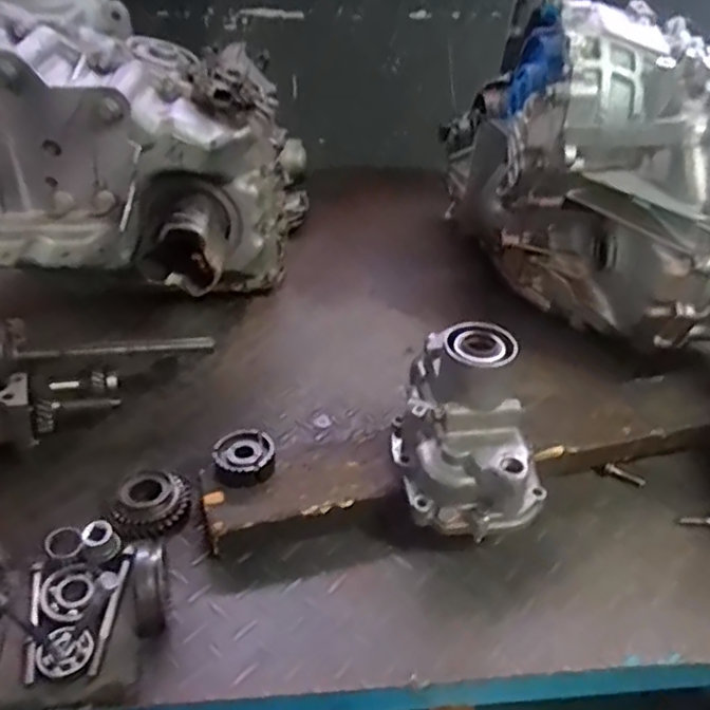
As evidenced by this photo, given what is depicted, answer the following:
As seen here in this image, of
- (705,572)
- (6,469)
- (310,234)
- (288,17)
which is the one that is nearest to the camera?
(705,572)

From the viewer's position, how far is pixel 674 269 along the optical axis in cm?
75.1

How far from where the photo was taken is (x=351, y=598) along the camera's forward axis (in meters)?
0.592

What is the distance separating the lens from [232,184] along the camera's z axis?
85.6 centimetres

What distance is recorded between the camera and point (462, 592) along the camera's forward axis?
1.948ft

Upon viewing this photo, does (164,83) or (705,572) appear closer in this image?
(705,572)

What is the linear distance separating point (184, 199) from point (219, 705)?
56.2cm

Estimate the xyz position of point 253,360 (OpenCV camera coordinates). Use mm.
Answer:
(-135, 8, 885)

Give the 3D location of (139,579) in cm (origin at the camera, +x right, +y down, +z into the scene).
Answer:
(-17.1, 17.9, 53.2)

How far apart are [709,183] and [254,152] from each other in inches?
20.39

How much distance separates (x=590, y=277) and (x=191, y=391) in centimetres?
55.3

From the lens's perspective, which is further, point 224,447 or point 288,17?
point 288,17

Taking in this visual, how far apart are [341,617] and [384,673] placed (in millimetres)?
62

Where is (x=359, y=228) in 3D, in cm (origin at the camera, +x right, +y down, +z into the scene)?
(0.9, -22.7, 120.1)

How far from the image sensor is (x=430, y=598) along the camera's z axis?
0.589 metres

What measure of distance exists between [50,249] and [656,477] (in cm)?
74.3

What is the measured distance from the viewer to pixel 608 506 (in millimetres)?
685

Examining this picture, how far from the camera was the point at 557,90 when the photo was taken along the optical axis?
0.693 metres

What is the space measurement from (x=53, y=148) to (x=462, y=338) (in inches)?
19.63

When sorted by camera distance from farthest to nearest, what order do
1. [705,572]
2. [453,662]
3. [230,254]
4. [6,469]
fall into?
[230,254] > [6,469] > [705,572] > [453,662]

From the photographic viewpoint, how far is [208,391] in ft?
2.786

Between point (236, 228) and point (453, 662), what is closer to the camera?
point (453, 662)

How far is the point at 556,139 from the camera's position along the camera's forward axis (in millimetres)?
723
